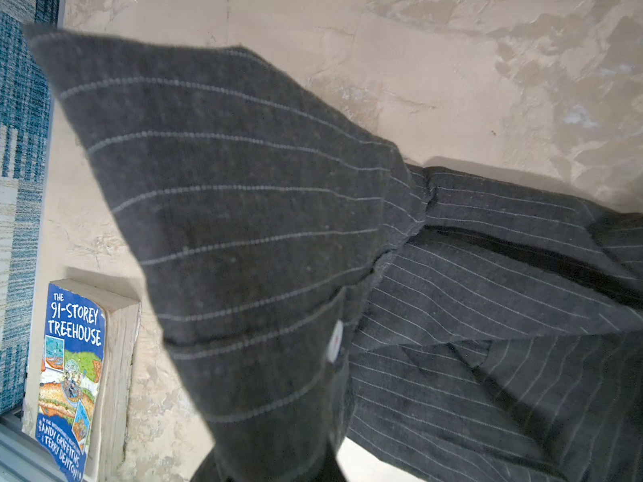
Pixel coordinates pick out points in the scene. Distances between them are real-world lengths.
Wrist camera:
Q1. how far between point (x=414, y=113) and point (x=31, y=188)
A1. 0.556 m

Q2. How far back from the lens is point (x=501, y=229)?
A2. 0.215 m

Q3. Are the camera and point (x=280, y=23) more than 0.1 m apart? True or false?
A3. True

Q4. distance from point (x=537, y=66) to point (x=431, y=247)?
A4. 0.153 m

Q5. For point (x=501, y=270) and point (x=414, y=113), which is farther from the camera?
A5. Point (x=414, y=113)

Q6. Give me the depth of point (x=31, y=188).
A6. 0.367 m

